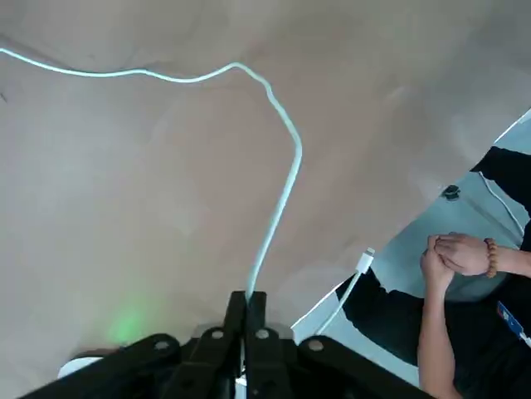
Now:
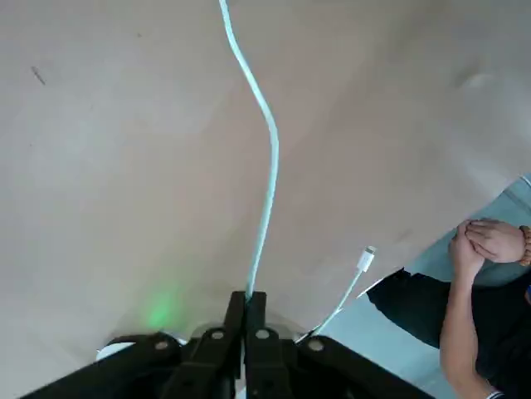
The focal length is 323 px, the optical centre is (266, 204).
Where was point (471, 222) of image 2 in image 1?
[440, 237]
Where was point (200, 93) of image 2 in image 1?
[150, 107]
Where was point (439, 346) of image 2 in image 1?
[417, 363]
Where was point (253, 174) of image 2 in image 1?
[204, 182]
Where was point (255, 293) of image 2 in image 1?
on the gripper
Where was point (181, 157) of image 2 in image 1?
[136, 167]
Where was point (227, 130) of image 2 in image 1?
[177, 141]
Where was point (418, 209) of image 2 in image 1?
[364, 214]
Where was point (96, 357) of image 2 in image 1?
[59, 375]
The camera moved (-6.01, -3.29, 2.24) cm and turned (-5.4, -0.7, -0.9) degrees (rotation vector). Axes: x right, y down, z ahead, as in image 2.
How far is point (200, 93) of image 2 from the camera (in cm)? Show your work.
Same point in image 1: (150, 107)
Lens distortion: small
Corrected for the turn = (150, 107) rotated by (5.4, 0.7, 0.9) degrees = (152, 71)
Shift in x = 152 - 200 = -48 px
Pixels from centre = 152 - 266 = -114 px
Depth = (focal length * move right - pixels from centre * move ahead) / shift = (323 * (-6.01) - (-114) * 2.24) / (-48) = (-1941.23 - (-255.36)) / (-48) = -1685.87 / (-48) = 35.1 cm
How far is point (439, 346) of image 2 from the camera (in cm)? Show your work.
Same point in image 1: (417, 363)
Lens distortion: small
Corrected for the turn = (417, 363) rotated by (5.4, 0.7, 0.9) degrees = (413, 330)
Shift in x = 413 - 439 = -26 px
Pixels from centre = 413 - 266 = 147 px
Depth = (focal length * move right - pixels from centre * move ahead) / shift = (323 * (-6.01) - 147 * 2.24) / (-26) = (-1941.23 - 329.28) / (-26) = -2270.51 / (-26) = 87.3 cm
